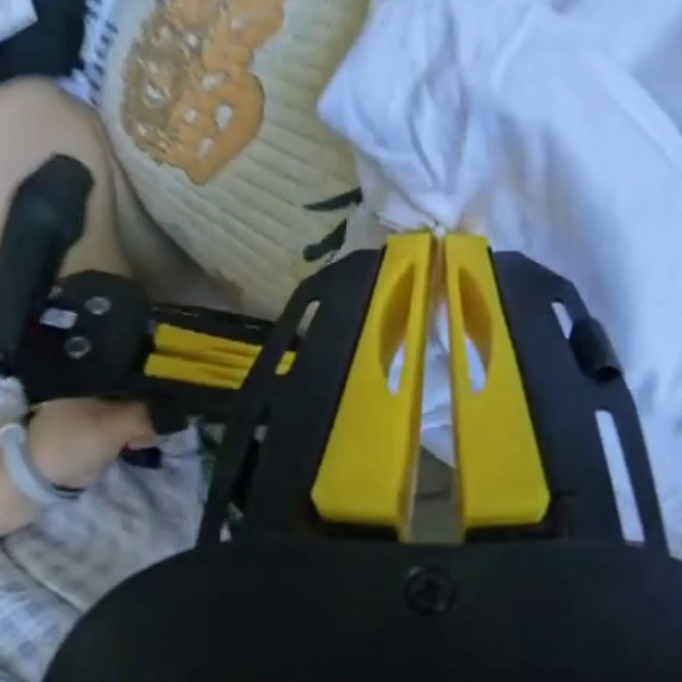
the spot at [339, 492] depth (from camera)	6.8 cm.
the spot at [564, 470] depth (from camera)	6.4 cm.
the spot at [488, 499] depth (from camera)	6.4 cm.
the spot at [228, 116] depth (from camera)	24.9 cm.
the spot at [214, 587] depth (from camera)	5.5 cm.
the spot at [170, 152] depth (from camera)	29.1 cm.
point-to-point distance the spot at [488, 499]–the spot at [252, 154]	23.5 cm.
